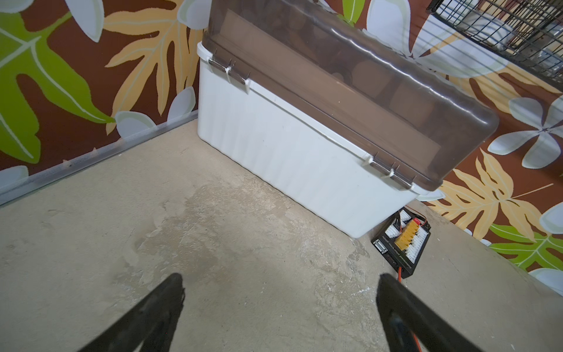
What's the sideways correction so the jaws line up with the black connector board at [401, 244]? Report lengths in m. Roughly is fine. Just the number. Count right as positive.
0.21

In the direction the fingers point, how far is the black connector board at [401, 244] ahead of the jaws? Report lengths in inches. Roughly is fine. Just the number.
7

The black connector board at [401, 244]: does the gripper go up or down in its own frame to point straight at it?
down

